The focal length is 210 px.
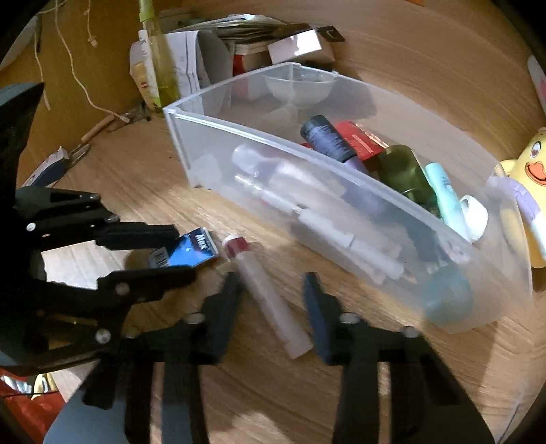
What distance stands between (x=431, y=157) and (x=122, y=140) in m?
0.408

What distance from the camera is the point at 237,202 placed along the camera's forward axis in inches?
6.33

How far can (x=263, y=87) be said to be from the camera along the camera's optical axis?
174mm

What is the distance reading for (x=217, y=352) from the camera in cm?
6.3

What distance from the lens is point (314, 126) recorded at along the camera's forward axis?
0.474 ft

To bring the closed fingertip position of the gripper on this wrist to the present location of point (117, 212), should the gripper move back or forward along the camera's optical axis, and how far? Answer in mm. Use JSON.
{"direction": "forward", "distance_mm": 36}

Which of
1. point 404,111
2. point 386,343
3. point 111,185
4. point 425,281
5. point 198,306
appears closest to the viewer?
point 386,343

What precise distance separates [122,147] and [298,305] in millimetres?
305

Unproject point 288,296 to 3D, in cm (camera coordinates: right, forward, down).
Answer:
(1.2, 12.3, 4.3)

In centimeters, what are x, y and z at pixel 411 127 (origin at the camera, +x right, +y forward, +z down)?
(14.0, 15.6, -9.7)

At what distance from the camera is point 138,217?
0.161 m

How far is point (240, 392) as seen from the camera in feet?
0.294

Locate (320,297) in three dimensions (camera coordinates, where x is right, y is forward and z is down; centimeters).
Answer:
(2.4, 9.2, 3.3)

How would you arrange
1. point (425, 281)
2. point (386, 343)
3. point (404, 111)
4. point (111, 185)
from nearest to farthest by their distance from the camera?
point (386, 343)
point (425, 281)
point (404, 111)
point (111, 185)

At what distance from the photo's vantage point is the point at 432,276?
7.8cm

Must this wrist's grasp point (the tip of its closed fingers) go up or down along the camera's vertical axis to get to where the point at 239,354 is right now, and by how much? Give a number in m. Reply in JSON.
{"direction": "down", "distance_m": 0.036}

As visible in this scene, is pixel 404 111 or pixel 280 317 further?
pixel 404 111

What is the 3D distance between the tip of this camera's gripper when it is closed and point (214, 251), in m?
0.042

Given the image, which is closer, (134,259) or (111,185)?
(134,259)

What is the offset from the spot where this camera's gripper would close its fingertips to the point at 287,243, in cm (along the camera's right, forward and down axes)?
(1.2, 1.6, -2.5)

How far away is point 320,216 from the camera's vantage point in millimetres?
107

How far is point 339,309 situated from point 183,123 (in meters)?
0.136

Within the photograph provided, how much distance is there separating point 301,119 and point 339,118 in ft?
0.165

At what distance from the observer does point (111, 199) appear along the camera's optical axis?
6.92 inches

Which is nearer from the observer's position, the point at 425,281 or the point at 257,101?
the point at 425,281

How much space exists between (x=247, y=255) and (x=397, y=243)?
0.273 ft

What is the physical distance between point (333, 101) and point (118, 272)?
0.241m
